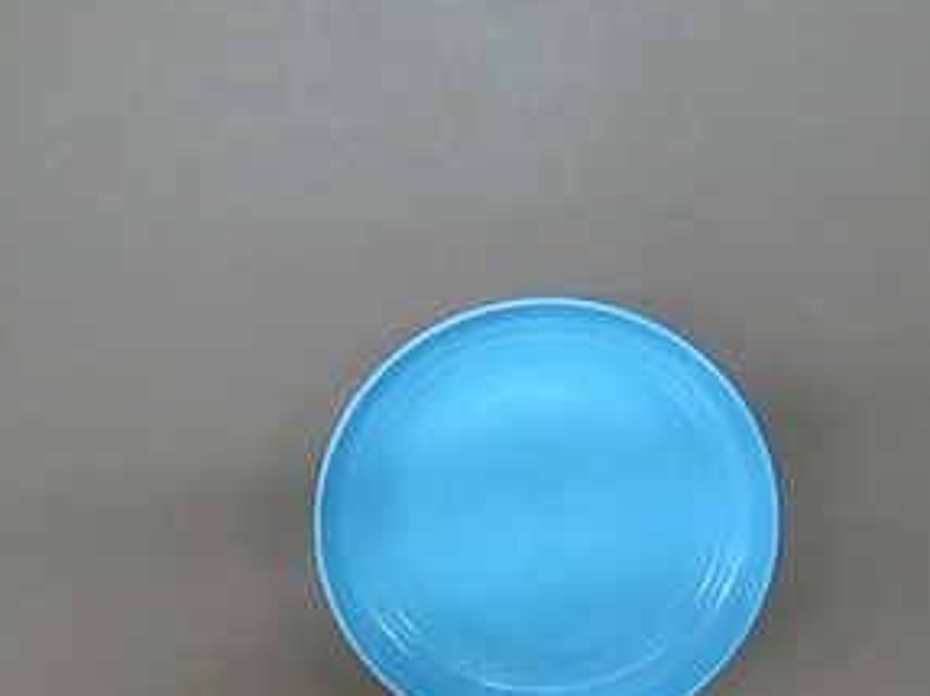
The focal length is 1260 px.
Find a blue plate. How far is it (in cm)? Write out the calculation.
Pixel: (546, 522)
Endpoints: (315, 521), (779, 521)
Apparent size = 779 - 315 = 464 px
Real size: about 19.7 cm
Depth = focal length * real size / apparent size = 1260 * 19.7 / 464 = 53.5 cm
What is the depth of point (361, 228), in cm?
52.9
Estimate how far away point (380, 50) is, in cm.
51.2
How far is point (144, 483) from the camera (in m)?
0.558
